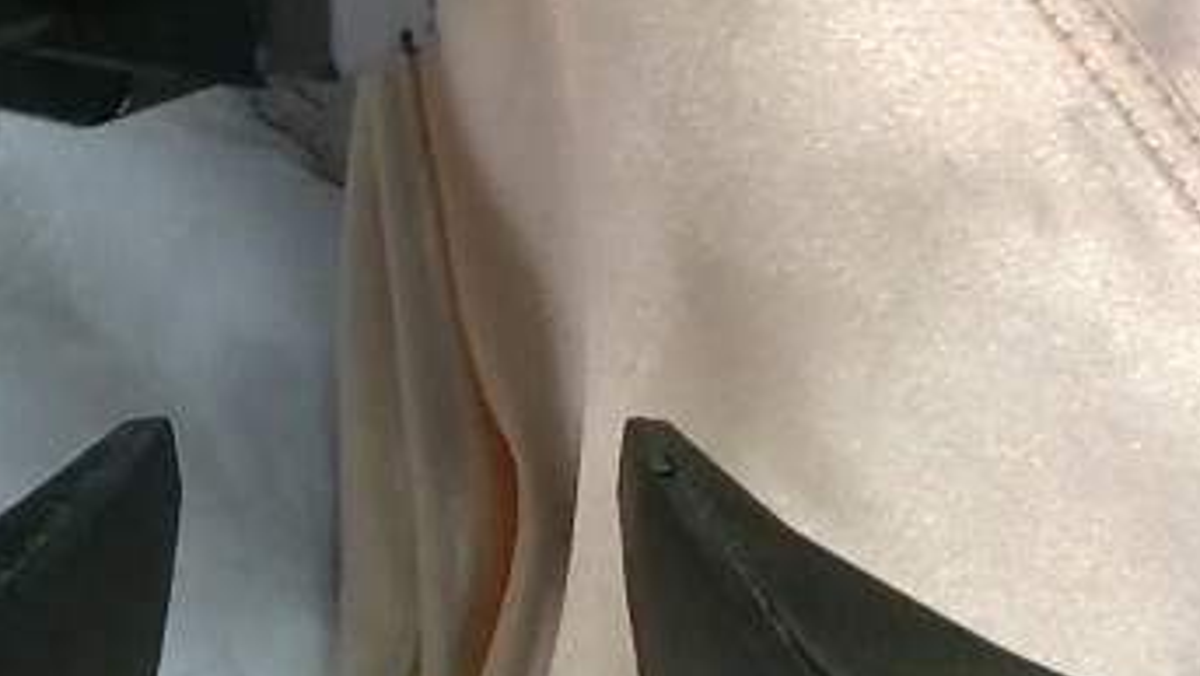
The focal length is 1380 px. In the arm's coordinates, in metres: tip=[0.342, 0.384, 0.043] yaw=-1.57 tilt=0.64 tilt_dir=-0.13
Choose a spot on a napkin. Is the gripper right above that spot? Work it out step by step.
Napkin: pixel (1002, 127)
Going straight down, the gripper lands at: (383, 395)
Offset right in the picture: about 0.077 m
Offset up in the picture: about 0.032 m
Picture right, in the arm's axes = (cos(yaw), sin(yaw)) = (cos(-1.57), sin(-1.57)) = (0.001, -1.000)
Picture up, in the arm's axes = (-sin(yaw), cos(yaw)) = (1.000, 0.001)
Move = offset right * picture right + offset up * picture up = 0.077 * (0.001, -1.000) + 0.032 * (1.000, 0.001) = (0.032, -0.077) m
Goal = tip + move = (0.342, 0.384) + (0.032, -0.077) = (0.374, 0.307) m
Length of the move = sqrt(0.032^2 + (-0.077)^2) = 0.083 m
Lined up (within 0.02 m)? 0.083 >= 0.02, so no
